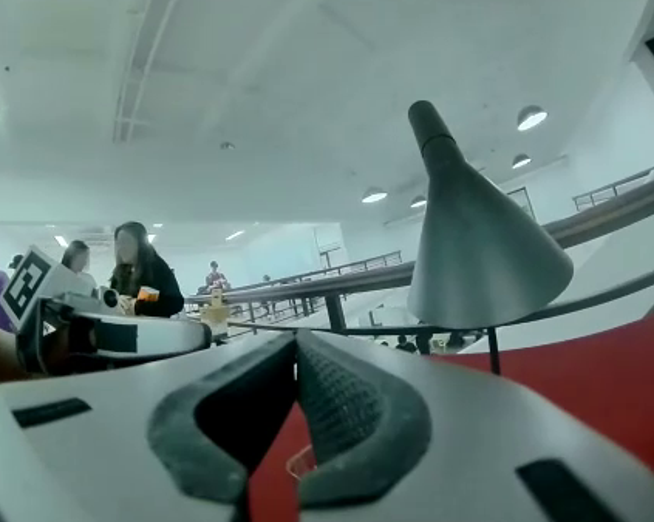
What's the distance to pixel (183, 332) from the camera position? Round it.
14 cm.
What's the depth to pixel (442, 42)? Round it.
240 cm.
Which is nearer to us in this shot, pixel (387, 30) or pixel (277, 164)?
Pixel (387, 30).
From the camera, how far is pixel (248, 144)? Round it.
396 cm.
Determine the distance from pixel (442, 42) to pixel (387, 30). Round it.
98 cm.
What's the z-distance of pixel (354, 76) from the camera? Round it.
292 cm.
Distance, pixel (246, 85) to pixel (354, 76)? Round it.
167 cm.
